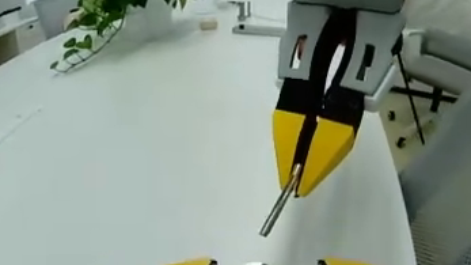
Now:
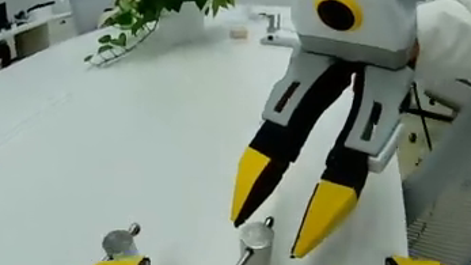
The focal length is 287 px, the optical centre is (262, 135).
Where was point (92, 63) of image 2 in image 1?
[59, 70]
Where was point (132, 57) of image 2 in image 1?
[99, 59]
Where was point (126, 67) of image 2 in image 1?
[94, 70]
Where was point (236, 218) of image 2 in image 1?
moved
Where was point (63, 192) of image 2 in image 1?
[36, 219]
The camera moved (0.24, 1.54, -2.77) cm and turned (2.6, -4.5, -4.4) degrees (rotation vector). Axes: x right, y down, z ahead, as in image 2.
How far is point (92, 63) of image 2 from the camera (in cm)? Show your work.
Match in image 1: (59, 70)
Lens distortion: too large to triangulate
Depth ≈ 64.6 cm
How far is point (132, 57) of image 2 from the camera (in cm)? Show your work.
Match in image 1: (99, 59)
Lens distortion: too large to triangulate
Depth ≈ 67.7 cm
